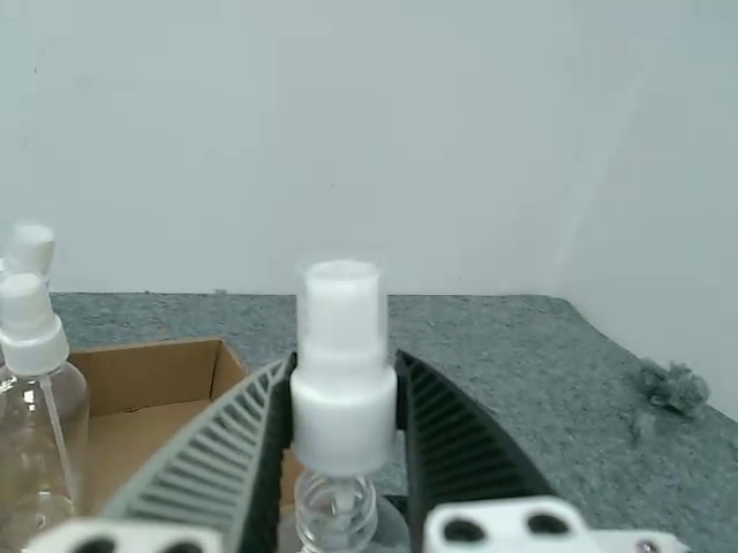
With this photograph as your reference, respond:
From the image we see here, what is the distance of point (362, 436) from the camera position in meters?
0.117

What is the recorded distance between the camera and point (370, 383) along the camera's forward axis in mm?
117

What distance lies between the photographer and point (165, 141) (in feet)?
1.703

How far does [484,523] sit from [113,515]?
0.053 m

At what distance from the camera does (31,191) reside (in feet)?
1.626

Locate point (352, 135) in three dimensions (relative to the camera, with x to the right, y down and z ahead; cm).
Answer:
(-1.8, -16.6, 58.9)

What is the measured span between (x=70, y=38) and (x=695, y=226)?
0.724 metres

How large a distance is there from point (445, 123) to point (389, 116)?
0.077 meters

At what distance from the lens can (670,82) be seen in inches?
26.63

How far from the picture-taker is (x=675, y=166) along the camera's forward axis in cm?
68.3

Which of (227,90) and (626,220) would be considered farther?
(626,220)

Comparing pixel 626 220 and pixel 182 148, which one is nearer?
pixel 182 148

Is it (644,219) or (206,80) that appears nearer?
(206,80)

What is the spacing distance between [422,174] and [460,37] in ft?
0.519

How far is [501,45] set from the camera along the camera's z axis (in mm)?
602

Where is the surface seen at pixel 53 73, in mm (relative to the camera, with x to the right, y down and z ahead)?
(-275, -183, 455)

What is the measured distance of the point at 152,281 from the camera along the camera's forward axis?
0.578 metres

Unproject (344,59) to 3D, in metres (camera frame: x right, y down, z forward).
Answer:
(-0.025, -0.232, 0.543)

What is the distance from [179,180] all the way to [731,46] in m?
0.659

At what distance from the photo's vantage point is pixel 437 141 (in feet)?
2.079

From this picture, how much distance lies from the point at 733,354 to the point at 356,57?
56.3 cm
